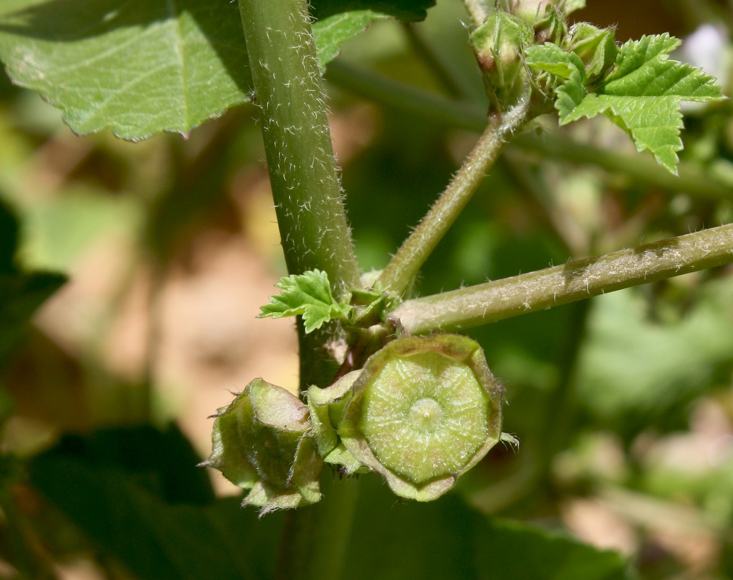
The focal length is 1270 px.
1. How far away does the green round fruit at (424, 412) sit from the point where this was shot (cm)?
Roughly 6.6cm.
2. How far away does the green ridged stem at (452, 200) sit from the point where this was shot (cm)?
Roughly 7.1cm.
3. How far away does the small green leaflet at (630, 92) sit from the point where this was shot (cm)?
Roughly 7.0cm.
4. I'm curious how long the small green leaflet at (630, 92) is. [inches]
Roughly 0.4in at its longest.
